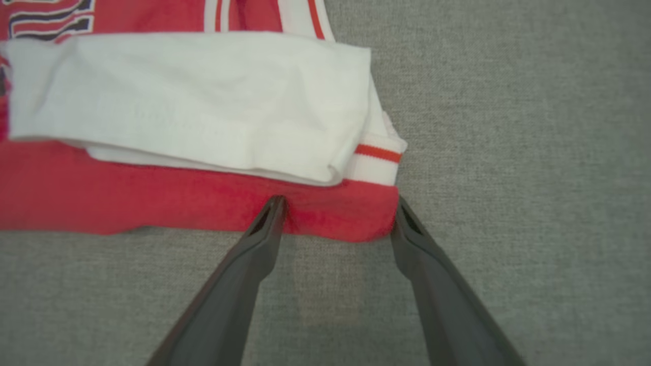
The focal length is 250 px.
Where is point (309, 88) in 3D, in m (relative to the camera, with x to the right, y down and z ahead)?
(-0.005, -0.033, 0.089)

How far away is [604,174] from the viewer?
0.099 metres

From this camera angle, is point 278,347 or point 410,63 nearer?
point 278,347

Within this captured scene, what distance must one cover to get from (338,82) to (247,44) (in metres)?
0.038

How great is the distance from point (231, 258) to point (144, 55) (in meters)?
0.083

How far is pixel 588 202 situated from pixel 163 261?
176 mm

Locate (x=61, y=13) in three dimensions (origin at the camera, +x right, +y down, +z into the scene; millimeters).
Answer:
(-143, -92, 126)

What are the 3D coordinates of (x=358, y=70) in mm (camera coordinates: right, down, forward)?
(13, -41, 92)

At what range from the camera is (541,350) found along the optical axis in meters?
0.088

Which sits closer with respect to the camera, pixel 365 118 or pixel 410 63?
pixel 365 118

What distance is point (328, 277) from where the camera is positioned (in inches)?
3.82

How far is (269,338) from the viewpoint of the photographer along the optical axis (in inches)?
3.73

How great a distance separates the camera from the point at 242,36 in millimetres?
96

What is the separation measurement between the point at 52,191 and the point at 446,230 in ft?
0.541

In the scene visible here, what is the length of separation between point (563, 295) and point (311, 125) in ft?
0.374

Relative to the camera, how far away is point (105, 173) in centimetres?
10.0

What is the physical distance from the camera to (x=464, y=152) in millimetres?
104

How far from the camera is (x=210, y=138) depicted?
87 mm

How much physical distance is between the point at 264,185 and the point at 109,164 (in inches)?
2.56

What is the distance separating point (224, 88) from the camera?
0.090 metres
